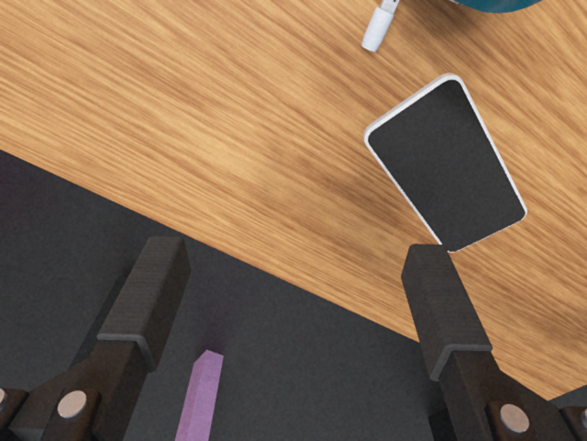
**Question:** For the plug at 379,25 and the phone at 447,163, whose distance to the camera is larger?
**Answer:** The phone.

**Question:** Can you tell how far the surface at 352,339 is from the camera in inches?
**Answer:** Roughly 76.7 inches.

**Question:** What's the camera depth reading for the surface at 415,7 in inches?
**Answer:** Roughly 8.1 inches.

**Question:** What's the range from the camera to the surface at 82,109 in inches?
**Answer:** Roughly 9.6 inches.

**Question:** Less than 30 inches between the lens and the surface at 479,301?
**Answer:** Yep.

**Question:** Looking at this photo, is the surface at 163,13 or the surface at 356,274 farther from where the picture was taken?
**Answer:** The surface at 356,274.

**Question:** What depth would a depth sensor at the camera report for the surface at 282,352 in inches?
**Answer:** Roughly 80.0 inches.

